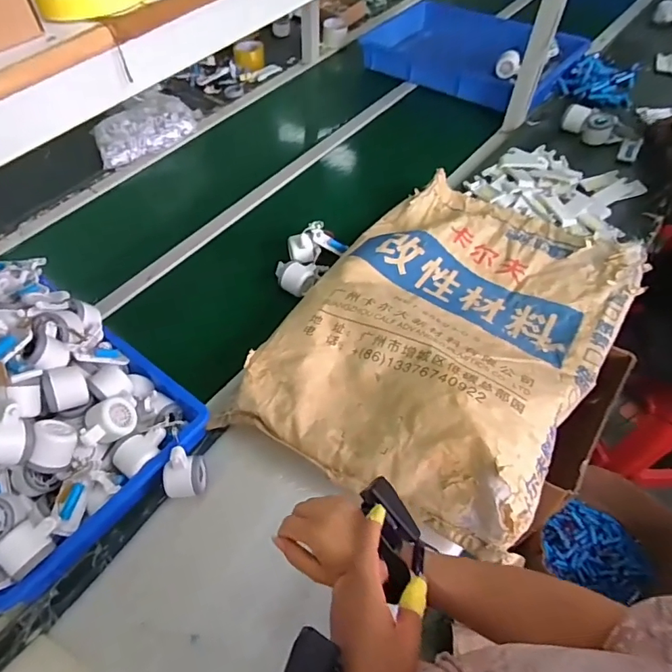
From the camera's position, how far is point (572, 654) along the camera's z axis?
11.47 inches

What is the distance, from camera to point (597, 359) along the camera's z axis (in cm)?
82.3

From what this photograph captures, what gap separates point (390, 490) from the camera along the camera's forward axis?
503mm

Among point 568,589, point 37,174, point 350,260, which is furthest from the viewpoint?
point 37,174

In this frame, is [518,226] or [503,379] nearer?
[503,379]

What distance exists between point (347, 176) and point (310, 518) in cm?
133.7

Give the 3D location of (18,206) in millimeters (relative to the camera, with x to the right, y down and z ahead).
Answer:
(-774, -311, 1099)

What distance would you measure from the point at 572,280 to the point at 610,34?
1193 mm

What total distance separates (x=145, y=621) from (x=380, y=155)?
141.5 centimetres

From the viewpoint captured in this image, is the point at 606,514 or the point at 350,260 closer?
the point at 350,260

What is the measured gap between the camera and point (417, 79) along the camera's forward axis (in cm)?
144.4

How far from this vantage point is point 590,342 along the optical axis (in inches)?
33.34

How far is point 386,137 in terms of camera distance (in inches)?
60.69

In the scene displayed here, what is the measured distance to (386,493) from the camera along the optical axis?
0.50 m

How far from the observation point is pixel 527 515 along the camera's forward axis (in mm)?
607

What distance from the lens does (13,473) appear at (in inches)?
23.60

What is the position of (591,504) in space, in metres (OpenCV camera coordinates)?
(0.703, 0.477, 1.349)

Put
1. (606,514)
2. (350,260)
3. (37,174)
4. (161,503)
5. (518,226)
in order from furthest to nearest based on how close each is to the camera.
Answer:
1. (606,514)
2. (37,174)
3. (518,226)
4. (350,260)
5. (161,503)

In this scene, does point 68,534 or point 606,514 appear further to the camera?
point 606,514

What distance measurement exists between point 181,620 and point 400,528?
336 mm

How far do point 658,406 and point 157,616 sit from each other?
1251 mm

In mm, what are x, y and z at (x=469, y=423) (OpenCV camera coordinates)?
(170, 116, 621)

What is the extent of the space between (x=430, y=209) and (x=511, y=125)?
412mm
